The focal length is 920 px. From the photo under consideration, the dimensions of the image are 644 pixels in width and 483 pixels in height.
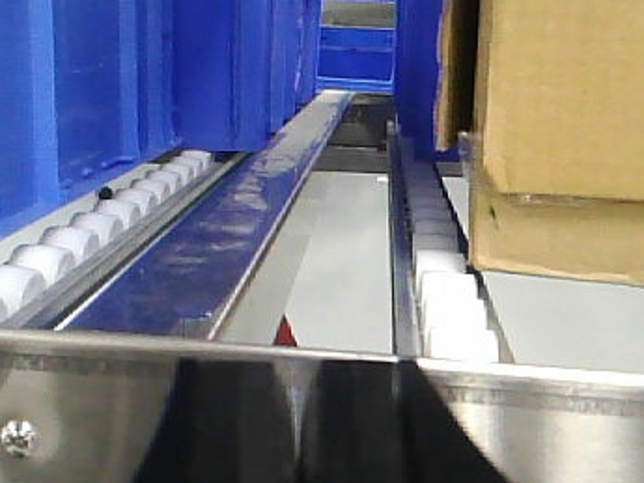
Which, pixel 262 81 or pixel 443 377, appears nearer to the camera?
pixel 443 377

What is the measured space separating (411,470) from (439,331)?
23.0 centimetres

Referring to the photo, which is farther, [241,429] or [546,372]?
[546,372]

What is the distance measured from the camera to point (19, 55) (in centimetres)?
37.3

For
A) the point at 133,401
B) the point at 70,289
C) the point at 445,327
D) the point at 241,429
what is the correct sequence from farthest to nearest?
the point at 70,289 → the point at 445,327 → the point at 133,401 → the point at 241,429

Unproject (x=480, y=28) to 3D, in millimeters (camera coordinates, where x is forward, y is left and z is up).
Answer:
(369, -64, 86)

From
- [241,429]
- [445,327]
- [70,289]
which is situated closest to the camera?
[241,429]

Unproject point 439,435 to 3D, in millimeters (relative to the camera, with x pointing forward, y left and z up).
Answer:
(96, -12, -20)

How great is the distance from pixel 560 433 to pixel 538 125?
0.568ft

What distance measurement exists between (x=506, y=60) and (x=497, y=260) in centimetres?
8.3

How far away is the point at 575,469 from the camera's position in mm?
214

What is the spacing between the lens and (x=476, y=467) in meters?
0.092

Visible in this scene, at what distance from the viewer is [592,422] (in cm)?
21.3

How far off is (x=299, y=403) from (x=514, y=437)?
50 mm

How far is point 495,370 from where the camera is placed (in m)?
0.216

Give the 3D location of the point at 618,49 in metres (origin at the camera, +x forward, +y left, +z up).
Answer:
(0.349, -0.112, 0.073)

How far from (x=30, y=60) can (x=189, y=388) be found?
318mm

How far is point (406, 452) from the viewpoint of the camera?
0.094 meters

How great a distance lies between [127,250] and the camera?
0.471 m

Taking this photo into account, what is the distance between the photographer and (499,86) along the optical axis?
35.9 cm

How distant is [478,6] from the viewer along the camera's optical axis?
381 mm

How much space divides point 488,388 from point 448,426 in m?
0.118

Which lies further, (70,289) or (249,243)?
(70,289)
